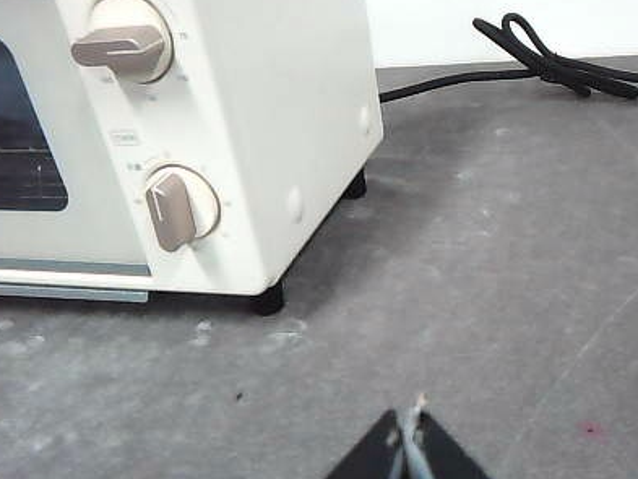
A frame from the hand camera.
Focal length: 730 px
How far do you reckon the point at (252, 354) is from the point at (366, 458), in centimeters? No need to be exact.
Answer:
about 27 cm
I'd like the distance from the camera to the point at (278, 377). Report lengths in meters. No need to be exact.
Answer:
about 0.35 m
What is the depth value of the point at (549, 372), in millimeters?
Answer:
about 318 mm
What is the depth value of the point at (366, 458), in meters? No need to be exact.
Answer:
about 0.10 m
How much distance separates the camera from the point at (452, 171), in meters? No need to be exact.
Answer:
about 0.53 m
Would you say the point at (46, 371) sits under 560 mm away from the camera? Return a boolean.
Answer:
true
